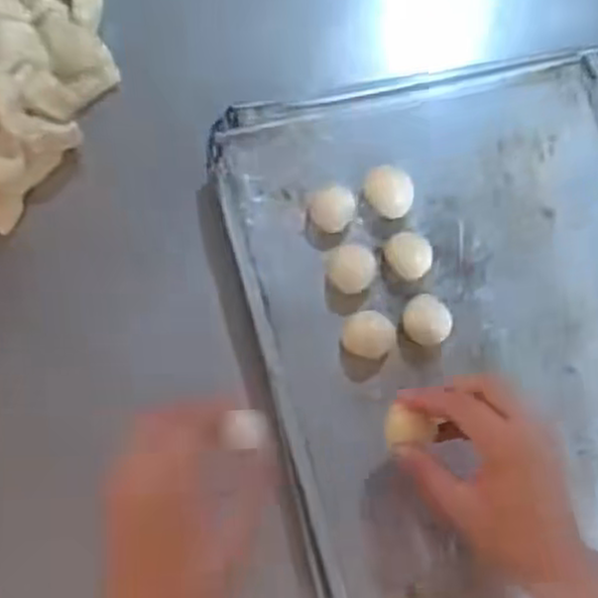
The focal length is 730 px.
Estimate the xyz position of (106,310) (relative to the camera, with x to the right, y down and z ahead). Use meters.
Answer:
(-0.183, 0.014, 0.730)

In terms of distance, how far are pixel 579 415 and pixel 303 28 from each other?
1.426ft

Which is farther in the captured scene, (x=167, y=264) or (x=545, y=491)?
(x=167, y=264)

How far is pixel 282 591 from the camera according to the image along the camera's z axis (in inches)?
21.11

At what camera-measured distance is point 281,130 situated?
23.85 inches

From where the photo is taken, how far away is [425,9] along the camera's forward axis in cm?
72.2

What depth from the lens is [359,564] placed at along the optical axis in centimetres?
52.2

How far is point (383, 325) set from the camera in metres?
0.550

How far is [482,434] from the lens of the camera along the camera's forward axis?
0.438 meters

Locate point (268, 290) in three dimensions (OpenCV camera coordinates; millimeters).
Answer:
(-23, -5, 574)

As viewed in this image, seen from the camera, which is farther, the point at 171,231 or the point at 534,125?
the point at 171,231

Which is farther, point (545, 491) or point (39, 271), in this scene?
point (39, 271)

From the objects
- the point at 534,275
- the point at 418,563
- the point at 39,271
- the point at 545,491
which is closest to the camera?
the point at 545,491

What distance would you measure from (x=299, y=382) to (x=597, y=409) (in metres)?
0.237

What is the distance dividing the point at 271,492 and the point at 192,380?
24.6cm

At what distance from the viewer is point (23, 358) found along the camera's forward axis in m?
0.709

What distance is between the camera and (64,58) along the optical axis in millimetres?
615

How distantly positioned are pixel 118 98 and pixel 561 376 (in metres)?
0.457

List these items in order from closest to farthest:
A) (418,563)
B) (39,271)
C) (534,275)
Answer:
1. (418,563)
2. (534,275)
3. (39,271)

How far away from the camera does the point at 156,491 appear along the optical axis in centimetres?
40.7

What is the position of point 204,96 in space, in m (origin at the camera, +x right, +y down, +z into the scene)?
(-0.085, -0.183, 0.722)

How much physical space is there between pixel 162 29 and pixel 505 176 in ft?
1.094

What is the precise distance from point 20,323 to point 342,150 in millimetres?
331
